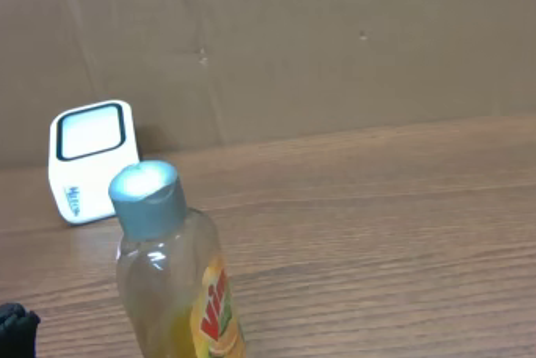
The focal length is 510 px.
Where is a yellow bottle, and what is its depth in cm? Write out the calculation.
Pixel: (171, 264)
Opposite edges: (129, 316), (227, 287)
Size in the image = sqrt((227 - 129)**2 + (316 - 287)**2) = 102 px
Physical size ~ 4.7 cm
Distance from the camera = focal length * physical size / size in the image = 510 * 4.7 / 102 = 23.5 cm
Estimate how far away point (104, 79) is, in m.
0.64
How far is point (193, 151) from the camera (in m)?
0.66
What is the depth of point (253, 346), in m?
0.34
